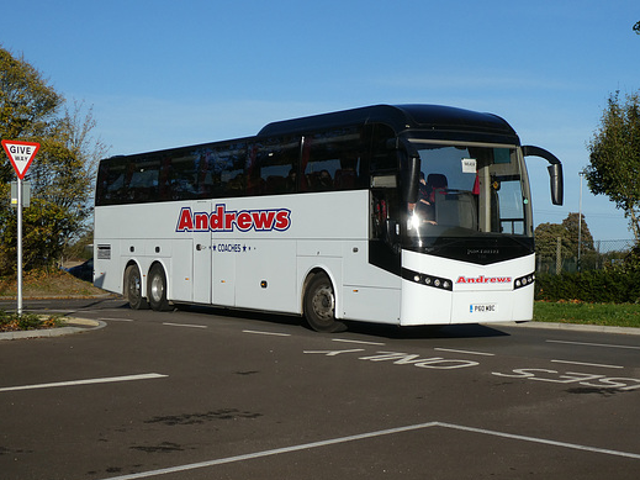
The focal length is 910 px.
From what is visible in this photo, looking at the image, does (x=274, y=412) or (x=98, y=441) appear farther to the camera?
(x=274, y=412)

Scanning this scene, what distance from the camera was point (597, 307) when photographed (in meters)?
24.8

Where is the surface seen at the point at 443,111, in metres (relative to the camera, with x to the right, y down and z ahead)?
(2.17, -2.26, 15.99)

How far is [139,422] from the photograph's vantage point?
325 inches

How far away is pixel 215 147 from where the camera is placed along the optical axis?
2090 cm

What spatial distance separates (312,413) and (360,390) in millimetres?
1551

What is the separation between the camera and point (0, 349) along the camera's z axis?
13837 mm

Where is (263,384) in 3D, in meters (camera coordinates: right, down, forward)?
(-0.66, 1.68, 10.62)

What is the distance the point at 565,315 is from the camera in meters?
22.1

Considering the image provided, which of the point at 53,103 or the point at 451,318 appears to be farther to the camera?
the point at 53,103

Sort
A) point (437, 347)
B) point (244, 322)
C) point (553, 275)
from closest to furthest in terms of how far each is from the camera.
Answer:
point (437, 347), point (244, 322), point (553, 275)

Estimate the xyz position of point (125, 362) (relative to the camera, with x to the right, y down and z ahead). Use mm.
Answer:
(-2677, 1679, 12625)

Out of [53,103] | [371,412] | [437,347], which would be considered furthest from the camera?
[53,103]

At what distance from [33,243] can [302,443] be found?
31123 mm

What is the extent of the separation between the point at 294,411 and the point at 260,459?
2.12m

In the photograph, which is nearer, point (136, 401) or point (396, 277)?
point (136, 401)

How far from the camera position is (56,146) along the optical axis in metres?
35.0

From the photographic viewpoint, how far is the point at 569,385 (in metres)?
10.4

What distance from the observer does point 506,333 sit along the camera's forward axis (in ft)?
60.0

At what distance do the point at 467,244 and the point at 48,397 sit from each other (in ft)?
26.3

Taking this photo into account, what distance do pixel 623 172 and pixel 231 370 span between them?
25.9m

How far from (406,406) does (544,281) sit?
74.4 ft

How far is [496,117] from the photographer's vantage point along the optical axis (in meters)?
16.5
